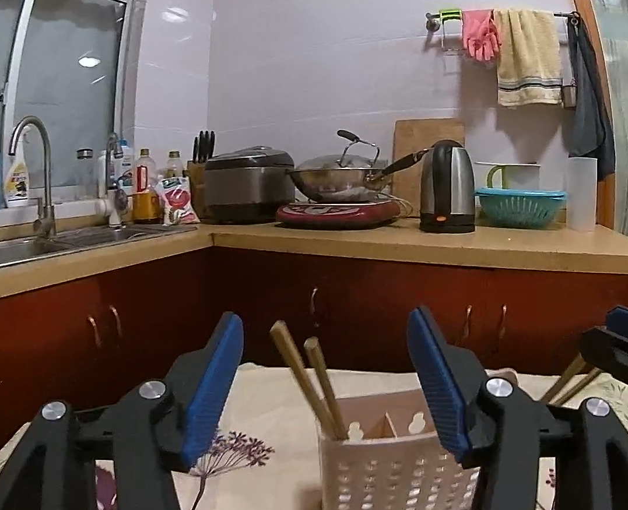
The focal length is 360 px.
Tell me if pixel (151, 59) is nearer to the camera than 3 ft.
A) Yes B) No
Answer: B
Tell me if pixel (465, 317) is nearer to the camera than 4 ft.
A) No B) Yes
Answer: B
Tell me if pixel (334, 331) is nearer to the camera than 4.5 ft.
A) Yes B) No
Answer: A
Tell me if pixel (508, 185) is nearer to the camera than 1 ft.
A) Yes B) No
Answer: B
Tell me if pixel (371, 120) is nearer to the camera than 3 ft.
A) Yes B) No
Answer: B
Tell me if pixel (322, 88) is nearer to the camera than 7 ft.
A) No B) Yes
Answer: B
distance pixel (151, 59) and pixel (371, 120)
A) 1.4 ft B) 3.3 ft C) 2.2 ft
Answer: B
What's the distance to pixel (272, 113) from the camera position?
A) 3.4 ft B) 4.8 ft
Answer: B
